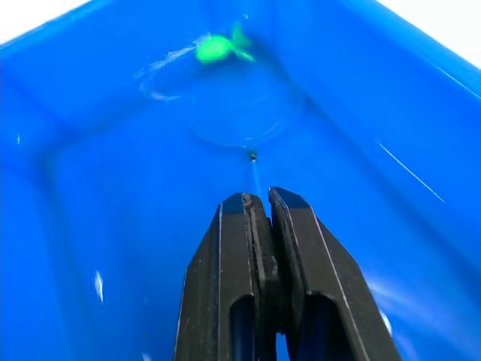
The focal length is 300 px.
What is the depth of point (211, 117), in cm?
17.8
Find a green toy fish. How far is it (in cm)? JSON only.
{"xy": [218, 47], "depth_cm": 18.9}
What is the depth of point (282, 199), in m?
0.078
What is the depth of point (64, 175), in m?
0.177
